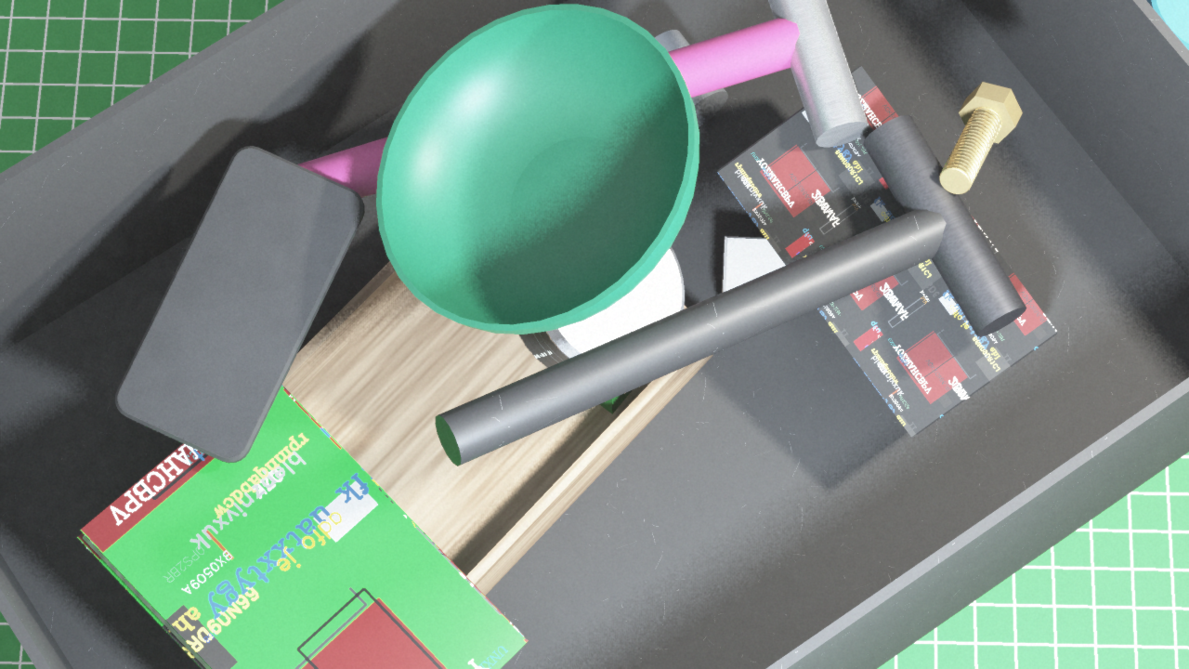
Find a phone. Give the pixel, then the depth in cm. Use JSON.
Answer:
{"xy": [240, 304], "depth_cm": 128.5}

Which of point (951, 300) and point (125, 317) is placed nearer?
point (951, 300)

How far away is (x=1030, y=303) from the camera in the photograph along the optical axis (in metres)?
1.299

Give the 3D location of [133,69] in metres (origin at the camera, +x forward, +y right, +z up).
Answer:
(1.452, -0.251, 0.144)

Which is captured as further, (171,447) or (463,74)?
(171,447)

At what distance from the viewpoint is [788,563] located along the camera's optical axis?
134.9 cm

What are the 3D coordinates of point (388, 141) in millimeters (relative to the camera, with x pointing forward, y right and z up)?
(1277, -99, 92)

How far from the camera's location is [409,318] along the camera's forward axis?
1394mm

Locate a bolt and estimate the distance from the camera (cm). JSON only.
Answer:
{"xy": [979, 133], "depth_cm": 128.0}

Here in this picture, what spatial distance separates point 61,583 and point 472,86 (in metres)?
0.329

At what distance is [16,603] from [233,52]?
0.279 meters

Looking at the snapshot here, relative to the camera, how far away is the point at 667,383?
134.7 centimetres

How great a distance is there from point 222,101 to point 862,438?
14.45 inches

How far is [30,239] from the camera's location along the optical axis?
130.8 cm

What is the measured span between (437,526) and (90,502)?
7.06 inches

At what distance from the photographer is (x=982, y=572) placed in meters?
1.279

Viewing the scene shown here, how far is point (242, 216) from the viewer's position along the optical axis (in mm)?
1292

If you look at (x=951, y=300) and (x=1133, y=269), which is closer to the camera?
(x=951, y=300)

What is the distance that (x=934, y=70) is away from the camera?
4.728 feet
